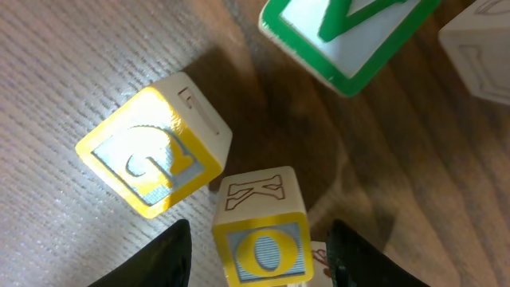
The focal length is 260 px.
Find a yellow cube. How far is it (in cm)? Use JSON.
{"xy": [154, 151], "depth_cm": 6.9}
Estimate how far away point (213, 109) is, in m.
0.094
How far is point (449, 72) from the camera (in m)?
0.091
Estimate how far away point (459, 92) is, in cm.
9.4
